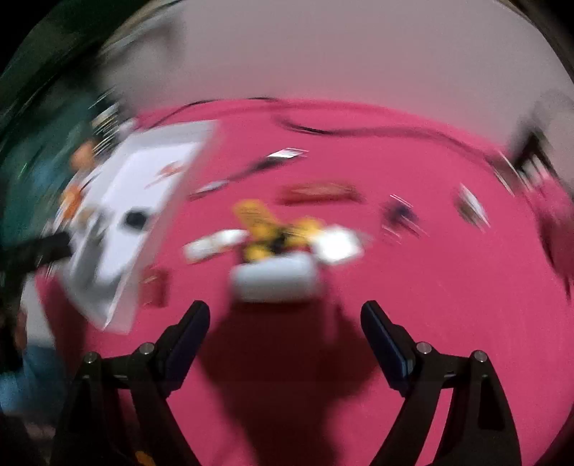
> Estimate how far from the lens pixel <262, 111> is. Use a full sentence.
Pixel <262, 111> has a depth from the camera of 317 mm.
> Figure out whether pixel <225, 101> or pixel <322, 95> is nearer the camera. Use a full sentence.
Of the two, pixel <322, 95> and pixel <225, 101>, the one nearest the camera is pixel <322, 95>.
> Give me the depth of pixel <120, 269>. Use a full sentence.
Pixel <120, 269> lies at roughly 240 mm from the camera.
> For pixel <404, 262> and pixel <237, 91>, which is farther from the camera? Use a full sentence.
Of pixel <404, 262> and pixel <237, 91>, the more distant from the viewpoint is pixel <237, 91>.
